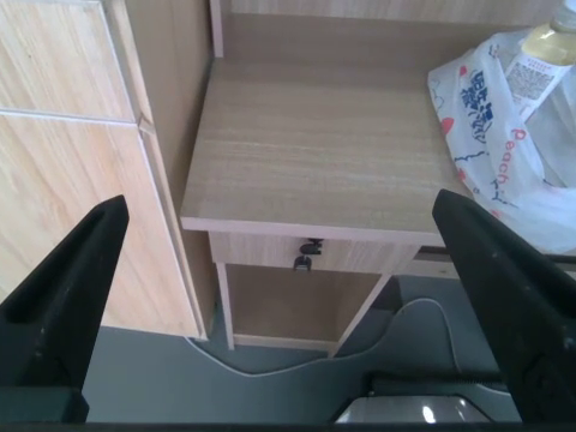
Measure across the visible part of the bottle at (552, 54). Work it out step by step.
Physical size: about 6.0 cm
Opposite edges: (529, 36), (569, 68)
Size in pixels = sqrt((569 - 529)^2 + (68 - 36)^2) = 51 px
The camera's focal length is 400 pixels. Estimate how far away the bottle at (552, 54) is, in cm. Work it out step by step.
Distance = focal length * physical size / size in pixels = 400 * 6.0 / 51 = 47.1 cm
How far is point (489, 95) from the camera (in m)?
0.493
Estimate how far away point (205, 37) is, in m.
0.630
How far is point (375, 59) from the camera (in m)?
0.677
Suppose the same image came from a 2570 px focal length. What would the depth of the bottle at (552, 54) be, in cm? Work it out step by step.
Distance = focal length * physical size / size in pixels = 2570 * 6.0 / 51 = 302.4 cm
